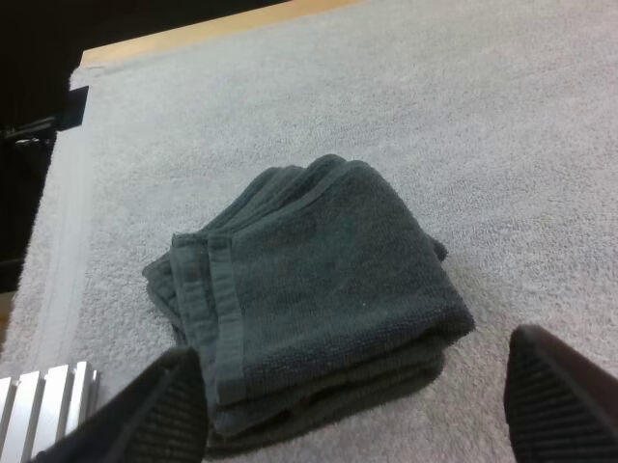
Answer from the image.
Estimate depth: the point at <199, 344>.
Its depth is about 32.9 cm.

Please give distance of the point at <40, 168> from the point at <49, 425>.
30.9 cm or so.

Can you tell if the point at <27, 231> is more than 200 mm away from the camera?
yep

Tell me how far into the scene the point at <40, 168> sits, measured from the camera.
Estimated at 57.9 cm.

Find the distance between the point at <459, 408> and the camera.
I'd say 33.0 cm.

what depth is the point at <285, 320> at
That's 32.3 cm.

